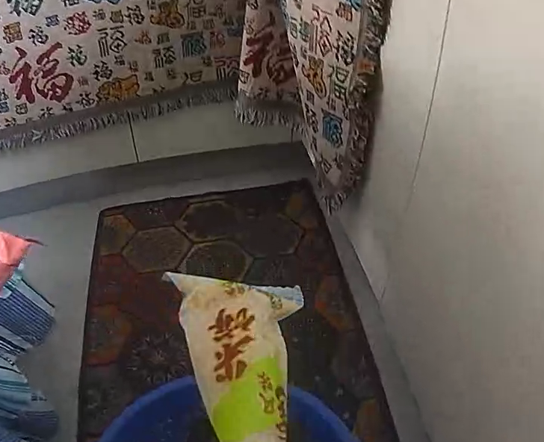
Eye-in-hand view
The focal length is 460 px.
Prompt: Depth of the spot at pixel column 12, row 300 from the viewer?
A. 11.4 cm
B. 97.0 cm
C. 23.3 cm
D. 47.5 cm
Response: D

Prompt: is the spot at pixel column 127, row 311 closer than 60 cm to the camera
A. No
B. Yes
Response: A

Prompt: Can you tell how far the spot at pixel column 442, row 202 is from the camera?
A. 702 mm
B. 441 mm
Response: B

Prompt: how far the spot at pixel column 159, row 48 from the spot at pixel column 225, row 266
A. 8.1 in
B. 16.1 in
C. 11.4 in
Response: B

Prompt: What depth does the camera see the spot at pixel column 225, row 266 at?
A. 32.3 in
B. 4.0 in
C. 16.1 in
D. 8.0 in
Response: A

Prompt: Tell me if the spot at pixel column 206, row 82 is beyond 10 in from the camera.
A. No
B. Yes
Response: B

